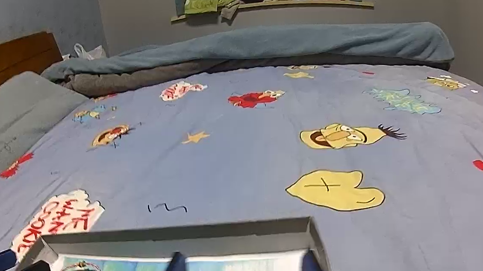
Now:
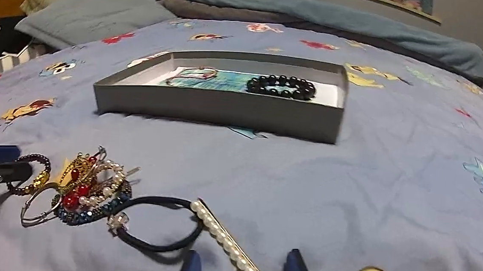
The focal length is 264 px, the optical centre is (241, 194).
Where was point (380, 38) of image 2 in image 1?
[323, 53]
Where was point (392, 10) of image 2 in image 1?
[321, 11]
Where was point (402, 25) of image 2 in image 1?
[341, 28]
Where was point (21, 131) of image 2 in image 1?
out of view
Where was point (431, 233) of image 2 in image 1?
out of view
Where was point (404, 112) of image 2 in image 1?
[435, 268]
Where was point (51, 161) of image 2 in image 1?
out of view
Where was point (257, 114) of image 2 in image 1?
out of view
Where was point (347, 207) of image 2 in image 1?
out of view
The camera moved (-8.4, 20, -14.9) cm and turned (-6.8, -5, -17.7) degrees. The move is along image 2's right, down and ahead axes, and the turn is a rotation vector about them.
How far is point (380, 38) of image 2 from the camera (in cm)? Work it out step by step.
Same point in image 1: (323, 53)
Lens distortion: too large to triangulate
Depth ~ 87.0 cm
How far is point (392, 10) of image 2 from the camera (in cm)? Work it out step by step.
Same point in image 1: (321, 11)
Lens distortion: too large to triangulate
Depth ~ 152.0 cm
